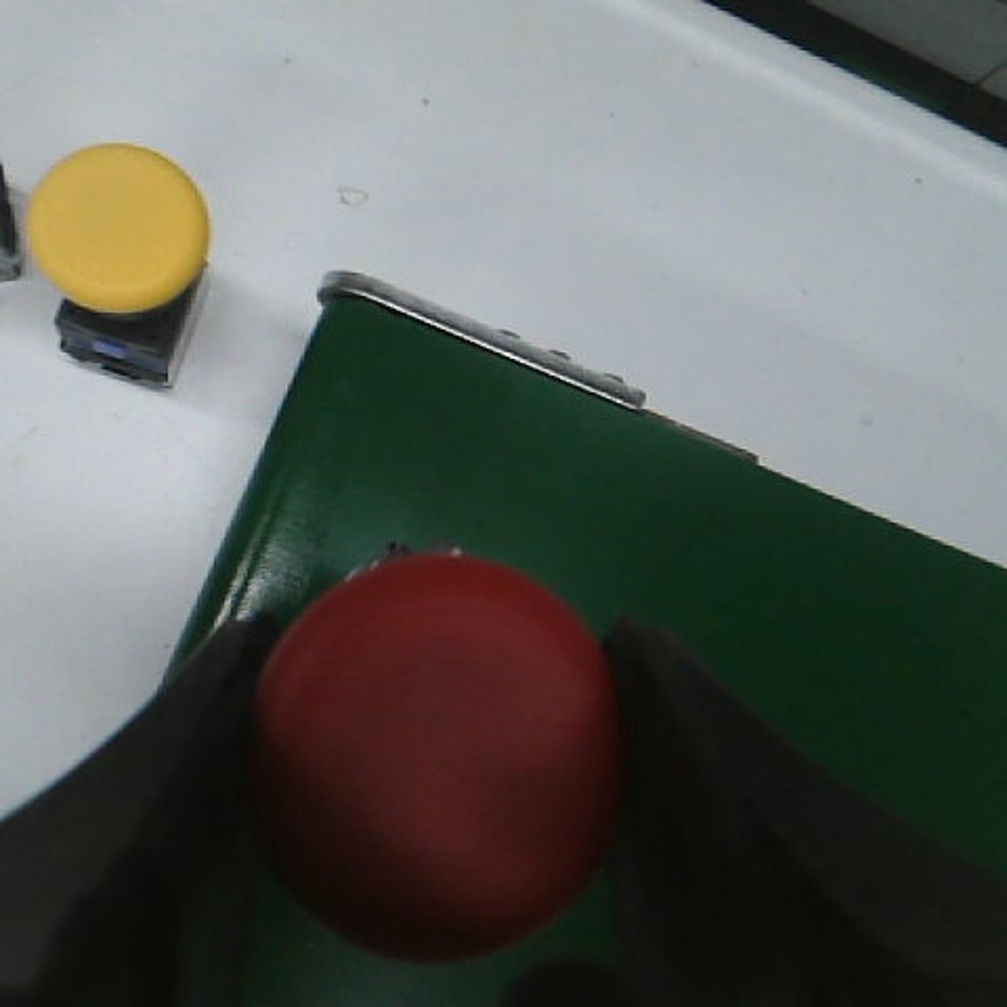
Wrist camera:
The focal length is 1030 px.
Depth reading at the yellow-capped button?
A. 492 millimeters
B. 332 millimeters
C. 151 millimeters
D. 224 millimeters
D
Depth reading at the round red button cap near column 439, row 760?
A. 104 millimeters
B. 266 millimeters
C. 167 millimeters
A
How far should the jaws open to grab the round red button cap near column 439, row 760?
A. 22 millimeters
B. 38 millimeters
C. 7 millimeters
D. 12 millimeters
B
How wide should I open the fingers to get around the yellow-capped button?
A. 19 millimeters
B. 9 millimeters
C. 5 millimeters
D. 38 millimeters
D
